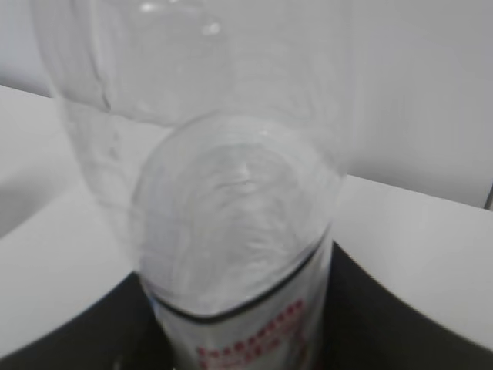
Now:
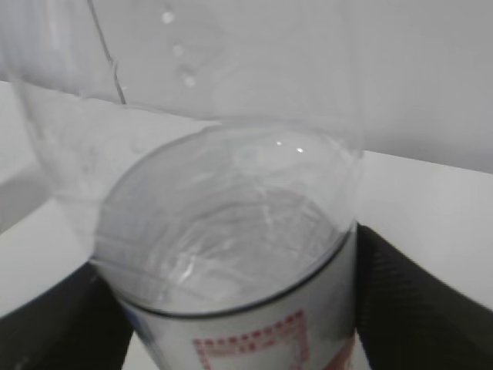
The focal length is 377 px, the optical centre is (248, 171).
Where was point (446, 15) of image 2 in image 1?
[408, 54]
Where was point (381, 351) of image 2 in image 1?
on the gripper
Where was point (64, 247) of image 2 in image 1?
[47, 260]
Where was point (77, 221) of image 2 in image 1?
[60, 233]
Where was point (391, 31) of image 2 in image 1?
[359, 64]
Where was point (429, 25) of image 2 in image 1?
[393, 62]
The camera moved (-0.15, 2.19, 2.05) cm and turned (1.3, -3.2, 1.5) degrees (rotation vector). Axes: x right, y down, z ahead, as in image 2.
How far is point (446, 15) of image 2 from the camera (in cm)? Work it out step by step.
Same point in image 1: (408, 54)
Lens distortion: small
With the camera's turn undone = (408, 54) rotated by (-1.3, 3.2, -1.5) degrees = (429, 56)
Shift in y = 56 - 15 = 41 px
Pixels from centre = 56 - 171 = -115 px
Depth = (focal length * move down - pixels from centre * move ahead) / shift = (377 * 2.19 - (-115) * 2.05) / 41 = (825.63 - (-235.75)) / 41 = 1061.38 / 41 = 25.9 cm
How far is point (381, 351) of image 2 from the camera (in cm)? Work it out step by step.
Same point in image 1: it moves with the camera, so can't triangulate
Depth ≈ 9.0 cm
